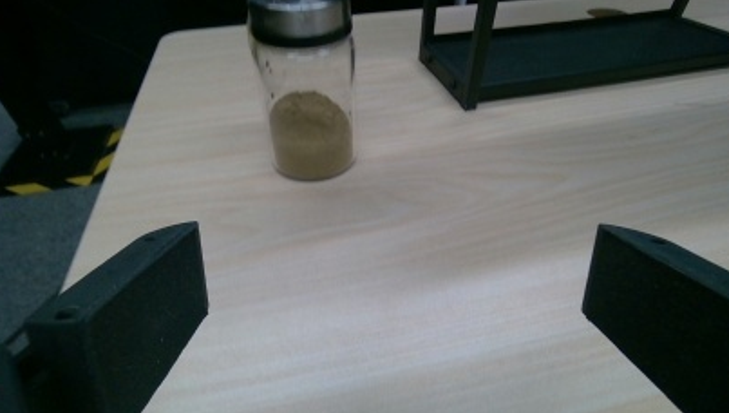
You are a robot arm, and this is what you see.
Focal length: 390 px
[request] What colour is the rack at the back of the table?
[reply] Black.
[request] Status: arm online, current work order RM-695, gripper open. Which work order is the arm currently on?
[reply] The current work order is RM-695.
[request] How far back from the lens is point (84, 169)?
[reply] About 1.408 m.
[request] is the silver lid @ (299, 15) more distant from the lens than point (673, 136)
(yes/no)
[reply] No.
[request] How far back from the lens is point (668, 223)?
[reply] About 0.243 m.
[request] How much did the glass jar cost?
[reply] Can't tell from the photo.
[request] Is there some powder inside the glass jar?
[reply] Yes, there is.
